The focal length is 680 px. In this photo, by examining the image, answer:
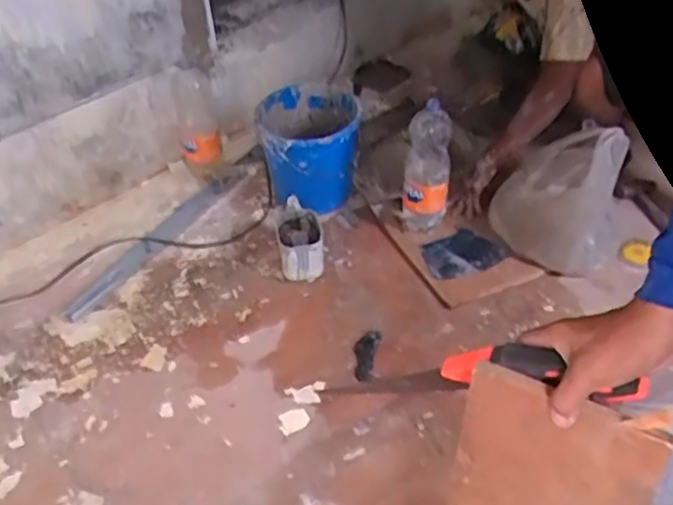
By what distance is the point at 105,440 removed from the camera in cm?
133.9

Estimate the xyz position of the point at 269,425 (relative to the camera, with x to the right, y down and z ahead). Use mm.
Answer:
(-135, 349, 1362)

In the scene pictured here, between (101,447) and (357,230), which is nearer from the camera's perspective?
(101,447)

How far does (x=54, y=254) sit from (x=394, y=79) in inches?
53.21

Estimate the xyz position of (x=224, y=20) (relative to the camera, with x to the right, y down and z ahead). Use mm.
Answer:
(-348, -723, 2104)

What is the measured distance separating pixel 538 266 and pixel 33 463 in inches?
45.74

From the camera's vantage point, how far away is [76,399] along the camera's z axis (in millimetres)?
1434

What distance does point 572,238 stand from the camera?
153.5 centimetres

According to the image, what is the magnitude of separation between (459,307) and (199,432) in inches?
25.76

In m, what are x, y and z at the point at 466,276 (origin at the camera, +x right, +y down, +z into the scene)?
(0.314, 0.057, 1.627)

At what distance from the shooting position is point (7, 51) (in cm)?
161.1

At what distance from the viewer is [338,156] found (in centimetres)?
175.4

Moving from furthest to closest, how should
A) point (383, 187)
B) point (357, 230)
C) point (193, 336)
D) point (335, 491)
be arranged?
1. point (383, 187)
2. point (357, 230)
3. point (193, 336)
4. point (335, 491)

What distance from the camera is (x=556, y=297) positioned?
61.73 inches

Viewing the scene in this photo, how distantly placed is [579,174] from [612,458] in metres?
1.087

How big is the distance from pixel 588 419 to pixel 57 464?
1069mm

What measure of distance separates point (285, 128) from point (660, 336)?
143.6 cm

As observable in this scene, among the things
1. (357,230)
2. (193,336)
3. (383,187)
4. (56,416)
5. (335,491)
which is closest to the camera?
(335,491)

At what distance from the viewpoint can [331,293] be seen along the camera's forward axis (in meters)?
1.674

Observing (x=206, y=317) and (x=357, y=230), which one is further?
(x=357, y=230)

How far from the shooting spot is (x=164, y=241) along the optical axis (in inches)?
69.68

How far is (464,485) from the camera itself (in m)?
0.709
